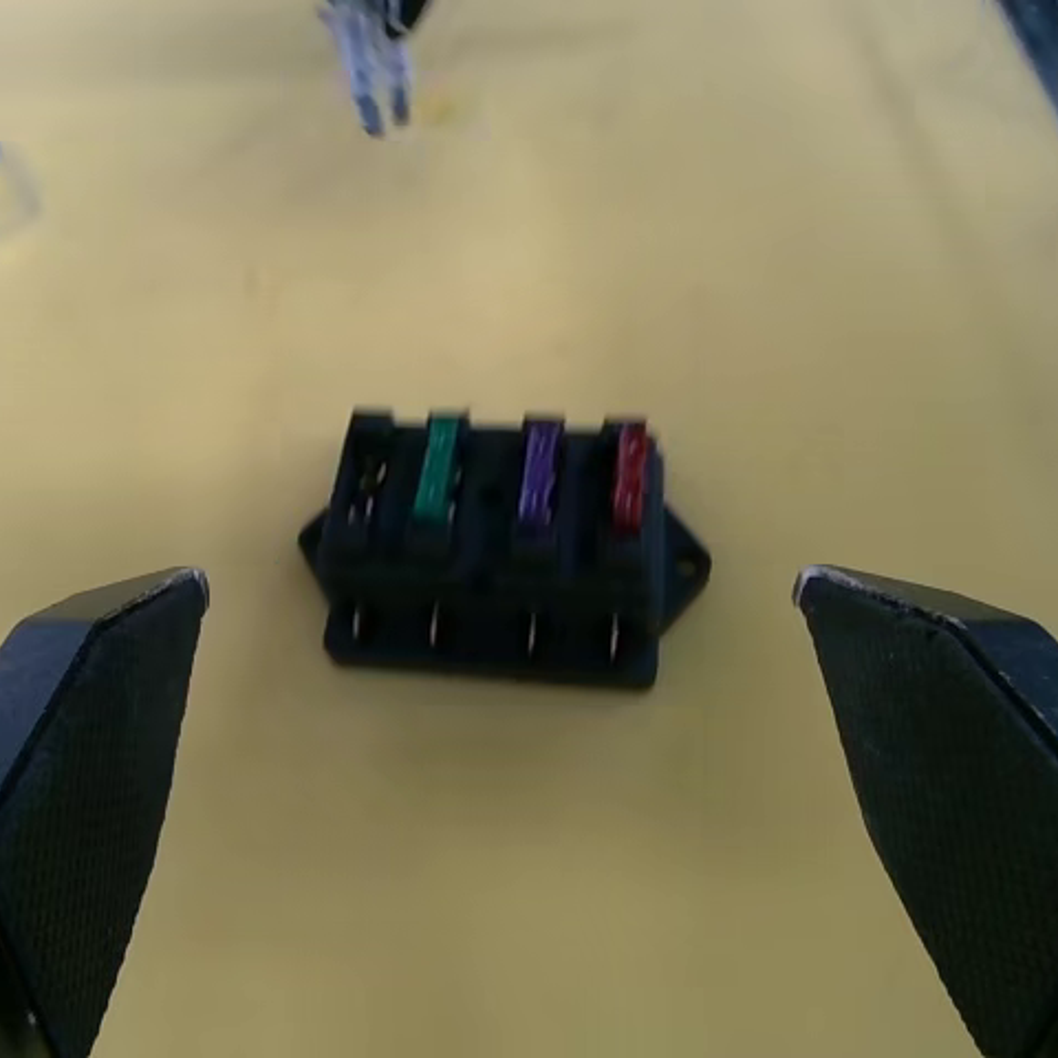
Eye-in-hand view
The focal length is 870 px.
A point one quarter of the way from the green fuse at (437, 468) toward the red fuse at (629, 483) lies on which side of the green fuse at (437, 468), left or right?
Right.
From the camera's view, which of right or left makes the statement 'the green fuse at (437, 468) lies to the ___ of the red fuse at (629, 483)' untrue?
Right.
